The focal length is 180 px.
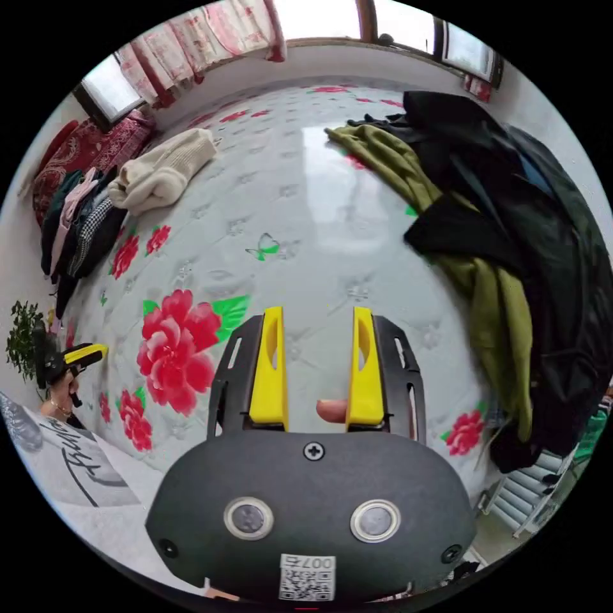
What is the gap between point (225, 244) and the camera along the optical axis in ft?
0.820

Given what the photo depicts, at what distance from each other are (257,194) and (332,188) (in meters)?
0.133

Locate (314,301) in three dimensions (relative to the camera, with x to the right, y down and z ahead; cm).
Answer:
(0.7, -1.2, 21.3)

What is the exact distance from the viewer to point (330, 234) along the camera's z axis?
0.769 ft

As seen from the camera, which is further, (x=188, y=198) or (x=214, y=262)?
(x=188, y=198)

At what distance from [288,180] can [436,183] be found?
26.1cm

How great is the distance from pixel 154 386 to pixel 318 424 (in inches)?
10.22

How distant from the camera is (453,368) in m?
0.176

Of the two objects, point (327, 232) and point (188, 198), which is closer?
point (327, 232)

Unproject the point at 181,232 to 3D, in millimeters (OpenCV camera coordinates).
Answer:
(-246, -151, 275)

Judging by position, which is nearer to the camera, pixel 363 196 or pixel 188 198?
pixel 363 196

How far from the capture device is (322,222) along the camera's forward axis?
0.240 m

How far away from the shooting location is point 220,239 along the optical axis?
0.254 meters

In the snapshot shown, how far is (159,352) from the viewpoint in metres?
0.221

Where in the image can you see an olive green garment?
(491, 288)

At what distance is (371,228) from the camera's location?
0.757ft

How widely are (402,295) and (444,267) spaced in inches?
3.48

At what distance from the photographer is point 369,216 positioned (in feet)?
0.775
